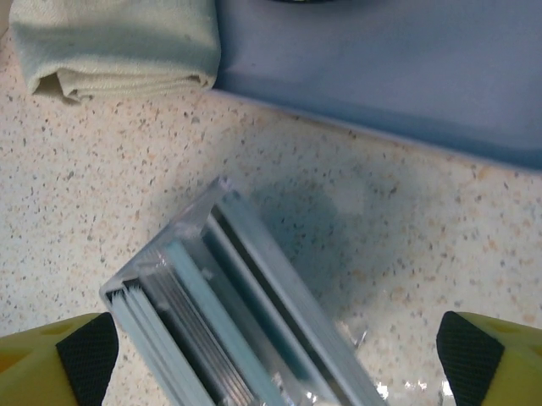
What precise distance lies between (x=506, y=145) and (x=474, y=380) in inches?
4.20

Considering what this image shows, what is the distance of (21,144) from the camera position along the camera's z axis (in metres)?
0.232

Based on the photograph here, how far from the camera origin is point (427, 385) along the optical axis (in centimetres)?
16.5

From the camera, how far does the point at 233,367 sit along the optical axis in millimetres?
127

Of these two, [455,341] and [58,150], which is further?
[58,150]

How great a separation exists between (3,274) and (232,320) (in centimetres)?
23.0

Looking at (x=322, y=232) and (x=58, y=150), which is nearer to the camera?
(x=322, y=232)

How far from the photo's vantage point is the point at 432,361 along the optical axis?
6.41 inches

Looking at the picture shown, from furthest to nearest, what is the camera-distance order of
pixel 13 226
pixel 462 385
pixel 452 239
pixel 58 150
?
1. pixel 13 226
2. pixel 58 150
3. pixel 452 239
4. pixel 462 385

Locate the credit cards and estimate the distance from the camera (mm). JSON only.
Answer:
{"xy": [190, 334], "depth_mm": 141}

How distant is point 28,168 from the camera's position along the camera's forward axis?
0.233 m

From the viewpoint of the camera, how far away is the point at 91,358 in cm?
8.2

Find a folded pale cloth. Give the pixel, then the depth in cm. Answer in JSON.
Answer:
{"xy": [111, 43], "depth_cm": 16.0}

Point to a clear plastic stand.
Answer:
(255, 241)

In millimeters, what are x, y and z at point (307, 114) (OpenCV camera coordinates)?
(18, -46, 167)

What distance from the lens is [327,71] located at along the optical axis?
0.526 ft

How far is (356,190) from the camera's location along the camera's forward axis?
0.544ft

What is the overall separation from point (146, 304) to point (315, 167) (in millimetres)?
103

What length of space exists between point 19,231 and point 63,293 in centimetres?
5.8

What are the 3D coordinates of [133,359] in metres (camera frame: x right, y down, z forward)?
(-0.093, 0.103, 0.220)
